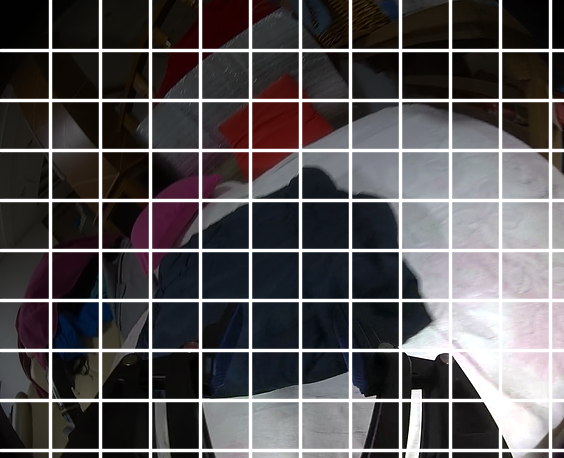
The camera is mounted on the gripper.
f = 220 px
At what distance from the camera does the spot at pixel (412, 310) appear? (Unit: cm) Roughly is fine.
15
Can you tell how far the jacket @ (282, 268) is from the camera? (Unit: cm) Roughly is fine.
23
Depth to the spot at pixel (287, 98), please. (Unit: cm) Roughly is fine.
74
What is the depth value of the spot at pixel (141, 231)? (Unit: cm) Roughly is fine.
60
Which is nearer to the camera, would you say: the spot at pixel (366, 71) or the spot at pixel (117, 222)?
spot at pixel (366, 71)
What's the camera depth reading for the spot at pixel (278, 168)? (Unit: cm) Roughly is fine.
66
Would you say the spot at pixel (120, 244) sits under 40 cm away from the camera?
No.
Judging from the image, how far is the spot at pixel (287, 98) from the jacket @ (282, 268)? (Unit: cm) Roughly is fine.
80
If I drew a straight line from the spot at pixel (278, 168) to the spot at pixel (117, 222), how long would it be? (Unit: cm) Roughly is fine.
94
